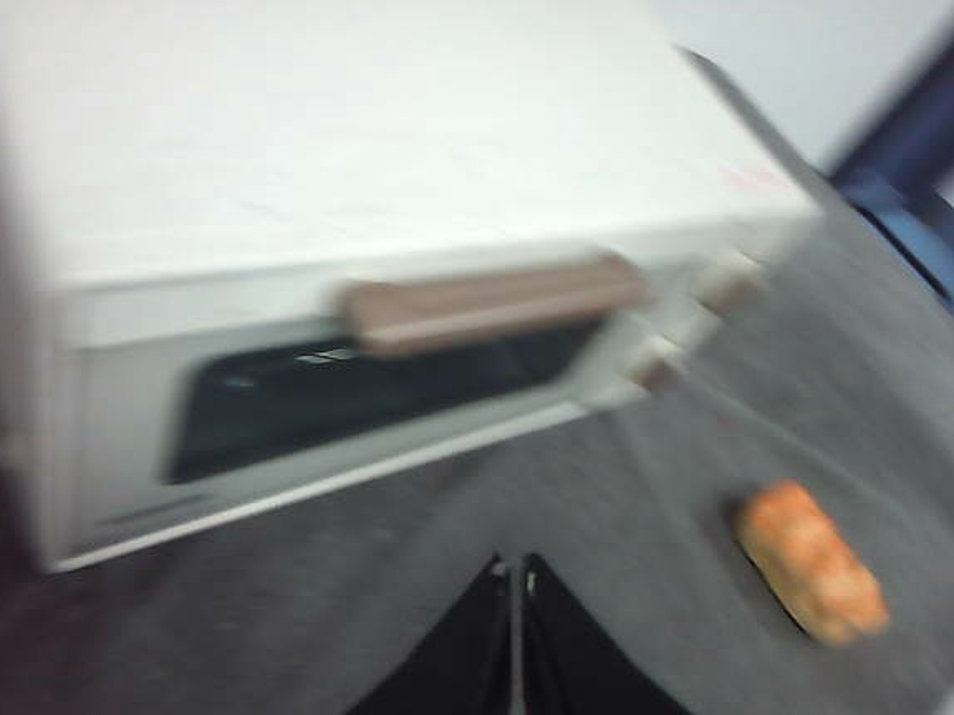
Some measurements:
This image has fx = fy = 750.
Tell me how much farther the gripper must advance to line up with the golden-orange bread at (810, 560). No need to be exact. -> To be level with the golden-orange bread at (810, 560), the gripper must still advance 0.31 m.
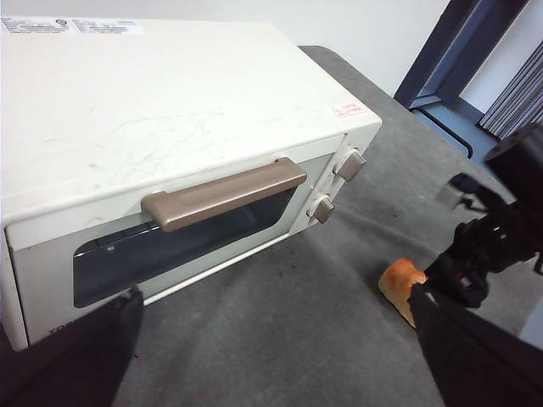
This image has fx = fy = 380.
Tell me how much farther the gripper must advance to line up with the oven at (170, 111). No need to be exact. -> To be level with the oven at (170, 111), the gripper must still advance 0.20 m.
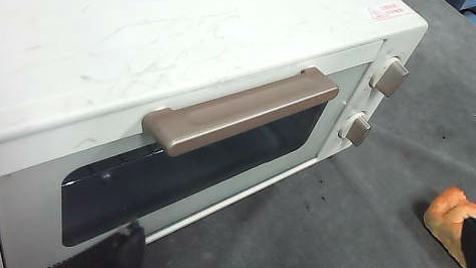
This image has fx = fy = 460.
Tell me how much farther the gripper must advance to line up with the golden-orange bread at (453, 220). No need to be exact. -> To be level with the golden-orange bread at (453, 220), the gripper must still advance 0.32 m.
